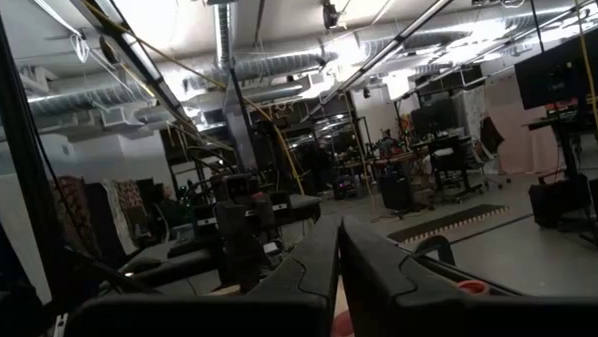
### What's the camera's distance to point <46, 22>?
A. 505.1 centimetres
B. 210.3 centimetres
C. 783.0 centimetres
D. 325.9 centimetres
D. 325.9 centimetres

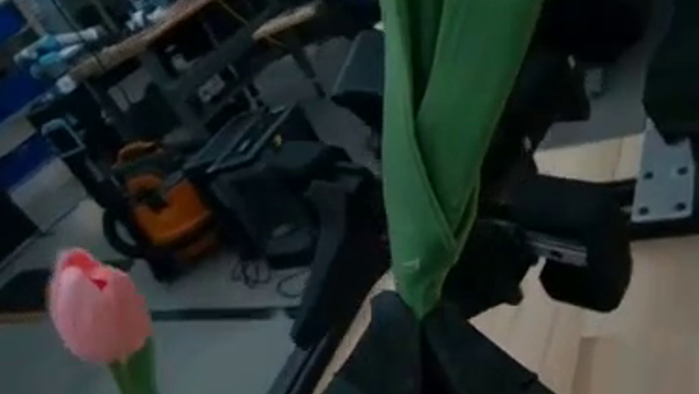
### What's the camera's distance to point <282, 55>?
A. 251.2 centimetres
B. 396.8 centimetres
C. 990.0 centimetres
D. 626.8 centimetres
B. 396.8 centimetres

